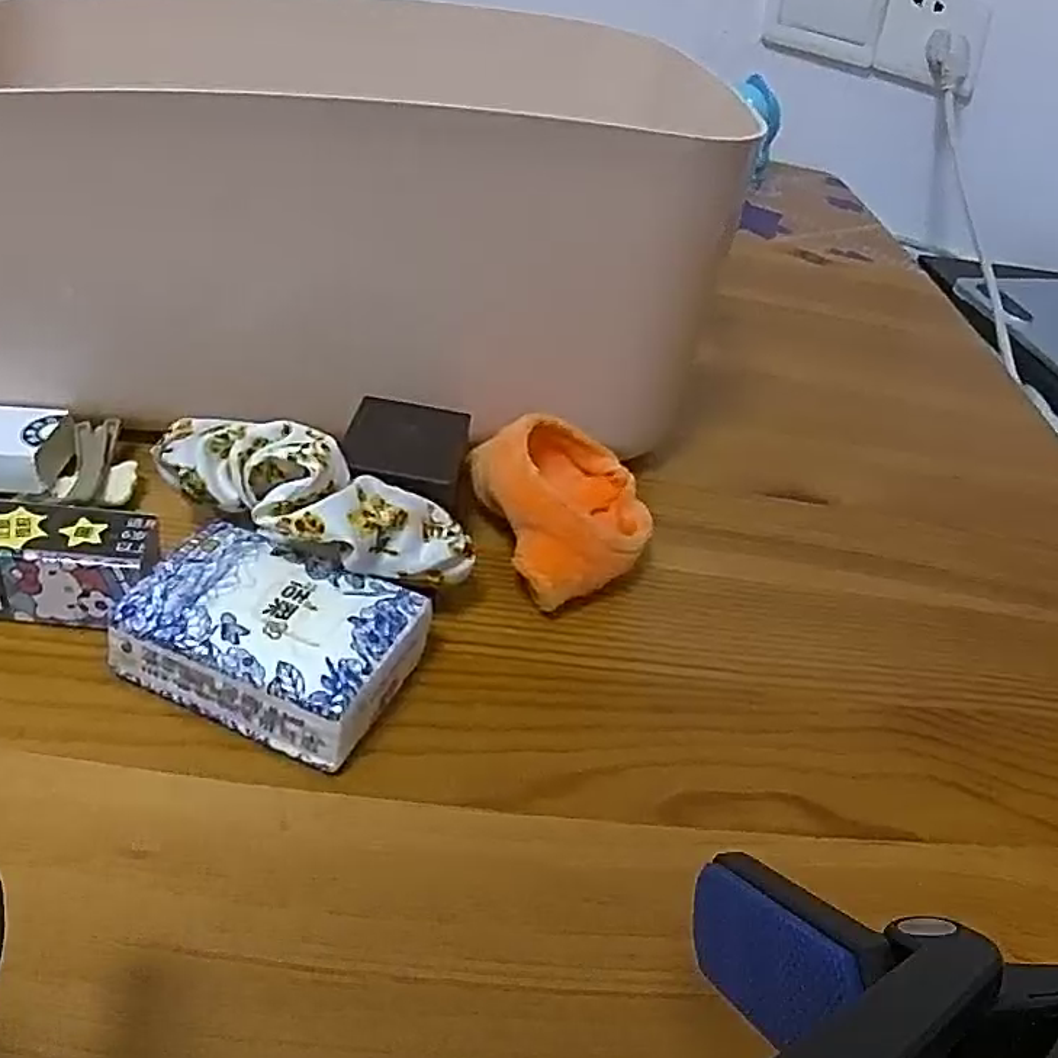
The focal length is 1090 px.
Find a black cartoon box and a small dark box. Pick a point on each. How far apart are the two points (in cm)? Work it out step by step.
Black cartoon box: pixel (52, 569), depth ≈ 26.1 cm
Small dark box: pixel (408, 443), depth ≈ 29.5 cm
Offset across the image ≈ 9.6 cm
Depth offset = 29.5 - 26.1 = 3.4 cm
Total distance = √(offset across the image² + depth offset²) = √(9.6² + 3.4²) = 10.2 cm
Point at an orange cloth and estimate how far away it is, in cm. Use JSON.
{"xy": [563, 511], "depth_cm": 28.4}
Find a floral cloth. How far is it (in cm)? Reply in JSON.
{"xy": [321, 501], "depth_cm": 25.7}
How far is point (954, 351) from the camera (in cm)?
47.9
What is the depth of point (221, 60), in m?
0.430
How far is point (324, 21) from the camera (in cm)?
42.1
